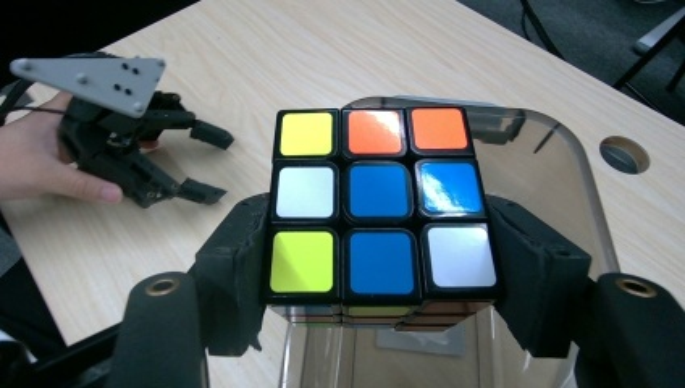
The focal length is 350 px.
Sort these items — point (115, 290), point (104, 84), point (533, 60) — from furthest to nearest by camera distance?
point (533, 60)
point (115, 290)
point (104, 84)

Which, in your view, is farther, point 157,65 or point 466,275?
point 157,65

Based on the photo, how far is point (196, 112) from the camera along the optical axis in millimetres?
408

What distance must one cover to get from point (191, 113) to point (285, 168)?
29.5 cm

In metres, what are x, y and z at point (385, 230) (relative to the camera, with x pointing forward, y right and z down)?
(0.086, 0.011, 0.009)

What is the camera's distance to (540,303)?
2.71 inches

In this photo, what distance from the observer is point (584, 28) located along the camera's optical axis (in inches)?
56.68

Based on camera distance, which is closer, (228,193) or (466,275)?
(466,275)

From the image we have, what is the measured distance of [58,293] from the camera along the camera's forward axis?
308 millimetres

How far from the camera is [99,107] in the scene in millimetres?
259

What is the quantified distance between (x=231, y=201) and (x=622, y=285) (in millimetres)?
329

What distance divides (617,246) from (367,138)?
34.2 cm

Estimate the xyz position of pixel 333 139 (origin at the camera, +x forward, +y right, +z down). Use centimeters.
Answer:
(9.7, -0.2, -1.5)

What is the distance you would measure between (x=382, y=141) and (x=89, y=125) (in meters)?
0.271

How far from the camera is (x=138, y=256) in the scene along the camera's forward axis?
32.3 centimetres

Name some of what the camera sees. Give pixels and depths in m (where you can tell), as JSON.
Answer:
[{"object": "clear plastic bin", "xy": [566, 162]}, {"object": "scrambled puzzle cube", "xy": [380, 212], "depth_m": 0.088}]

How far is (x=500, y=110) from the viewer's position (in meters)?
0.234

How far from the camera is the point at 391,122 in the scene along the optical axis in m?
0.100
